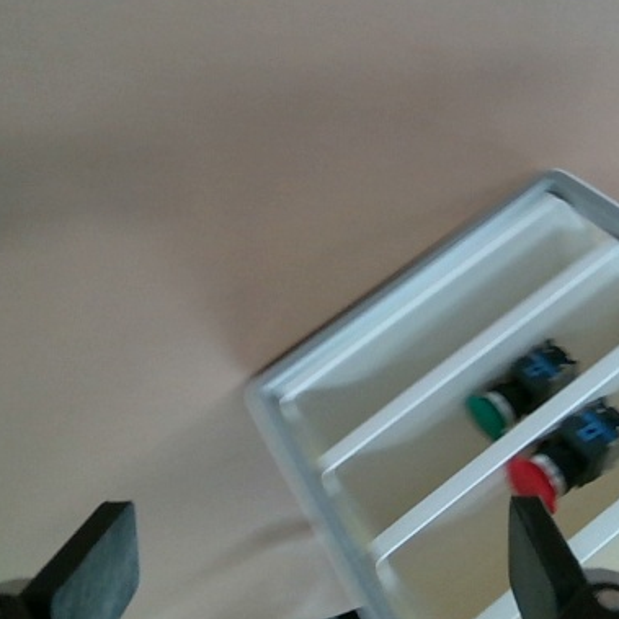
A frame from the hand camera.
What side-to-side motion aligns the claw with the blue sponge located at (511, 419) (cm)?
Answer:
can't see any blue sponge
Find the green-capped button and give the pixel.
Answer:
(492, 409)
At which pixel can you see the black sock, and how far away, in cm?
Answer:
no black sock visible
